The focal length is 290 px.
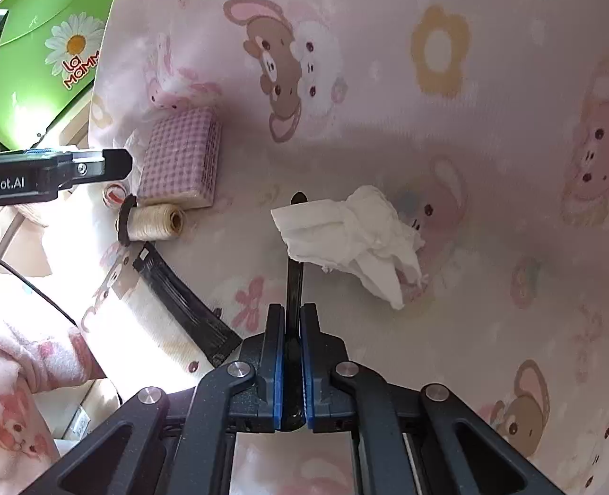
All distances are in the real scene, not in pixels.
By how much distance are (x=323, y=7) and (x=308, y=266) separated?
13.1 cm

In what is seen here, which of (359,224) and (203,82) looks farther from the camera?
(203,82)

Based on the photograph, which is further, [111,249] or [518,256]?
[111,249]

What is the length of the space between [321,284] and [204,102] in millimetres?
152

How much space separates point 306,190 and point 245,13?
0.369 feet

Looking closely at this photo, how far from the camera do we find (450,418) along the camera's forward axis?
2.20 inches

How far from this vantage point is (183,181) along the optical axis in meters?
0.17

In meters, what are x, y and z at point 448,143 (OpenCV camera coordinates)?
(0.066, -0.046, 0.114)

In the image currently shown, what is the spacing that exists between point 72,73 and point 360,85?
0.48m

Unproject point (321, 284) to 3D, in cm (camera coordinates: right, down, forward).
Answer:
(0.9, 2.0, 15.3)

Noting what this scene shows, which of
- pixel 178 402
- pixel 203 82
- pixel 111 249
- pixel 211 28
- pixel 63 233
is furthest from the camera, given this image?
pixel 63 233

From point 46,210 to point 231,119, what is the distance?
15.04 inches

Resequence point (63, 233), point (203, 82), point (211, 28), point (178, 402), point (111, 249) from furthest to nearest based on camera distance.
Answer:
point (63, 233), point (111, 249), point (203, 82), point (211, 28), point (178, 402)

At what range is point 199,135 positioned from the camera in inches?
7.01

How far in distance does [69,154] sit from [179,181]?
0.08 metres

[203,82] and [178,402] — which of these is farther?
[203,82]

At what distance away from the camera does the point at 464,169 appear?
121 mm

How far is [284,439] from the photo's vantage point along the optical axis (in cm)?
12.0

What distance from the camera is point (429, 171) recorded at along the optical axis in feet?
0.45

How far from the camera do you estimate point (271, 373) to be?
0.254ft

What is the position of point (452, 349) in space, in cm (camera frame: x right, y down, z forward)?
(7.4, 5.1, 12.5)

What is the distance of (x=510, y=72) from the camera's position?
6.9 cm

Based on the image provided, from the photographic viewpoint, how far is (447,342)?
0.417ft
